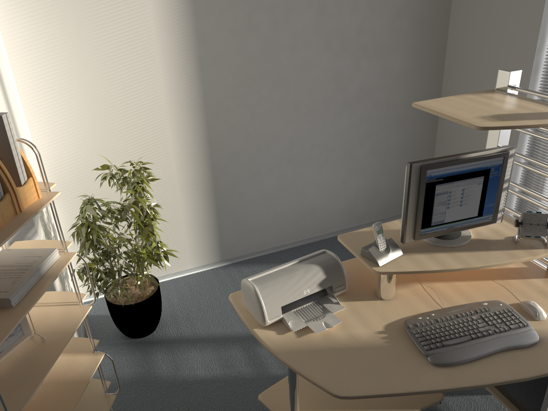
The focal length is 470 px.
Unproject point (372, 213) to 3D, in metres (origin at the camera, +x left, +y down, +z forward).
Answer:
(-0.84, 0.07, 4.06)

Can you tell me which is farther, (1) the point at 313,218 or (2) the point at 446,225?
(1) the point at 313,218

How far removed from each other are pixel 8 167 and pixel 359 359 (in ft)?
4.51

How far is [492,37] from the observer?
3.25 m

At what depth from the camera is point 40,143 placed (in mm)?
2826

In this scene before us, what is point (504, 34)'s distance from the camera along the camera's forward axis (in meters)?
3.15

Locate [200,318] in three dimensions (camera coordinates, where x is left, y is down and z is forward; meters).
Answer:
(0.48, 0.74, 3.12)

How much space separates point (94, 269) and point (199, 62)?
4.61ft

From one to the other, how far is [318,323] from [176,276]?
1853 mm

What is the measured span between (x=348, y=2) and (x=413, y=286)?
205cm

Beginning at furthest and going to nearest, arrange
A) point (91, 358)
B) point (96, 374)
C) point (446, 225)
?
1. point (96, 374)
2. point (446, 225)
3. point (91, 358)

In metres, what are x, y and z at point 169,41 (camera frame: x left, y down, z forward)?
(0.63, -0.99, 2.87)

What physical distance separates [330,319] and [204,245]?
179 centimetres

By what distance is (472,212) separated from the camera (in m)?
2.10

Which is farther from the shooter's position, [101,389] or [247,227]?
[247,227]

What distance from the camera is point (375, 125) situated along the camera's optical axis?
12.1 feet

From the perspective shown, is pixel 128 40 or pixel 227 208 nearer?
pixel 128 40

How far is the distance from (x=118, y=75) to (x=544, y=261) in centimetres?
251

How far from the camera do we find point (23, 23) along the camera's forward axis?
255cm

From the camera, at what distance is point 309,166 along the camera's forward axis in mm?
3619

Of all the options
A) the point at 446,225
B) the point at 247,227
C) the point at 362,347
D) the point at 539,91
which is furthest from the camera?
the point at 247,227

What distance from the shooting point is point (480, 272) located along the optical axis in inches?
86.5

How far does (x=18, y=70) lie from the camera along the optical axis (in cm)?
263
